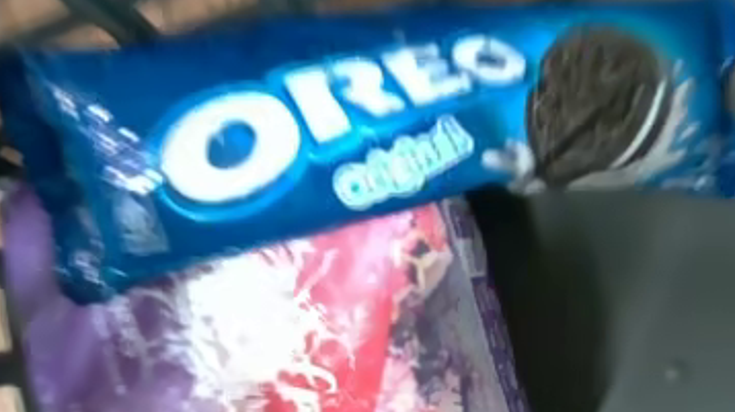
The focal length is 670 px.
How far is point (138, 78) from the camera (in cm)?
14.5
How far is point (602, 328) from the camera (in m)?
0.198
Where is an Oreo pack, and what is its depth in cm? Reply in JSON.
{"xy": [380, 121], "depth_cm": 14.8}
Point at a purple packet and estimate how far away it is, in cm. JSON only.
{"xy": [298, 398], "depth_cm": 16.0}
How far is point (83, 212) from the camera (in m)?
0.154
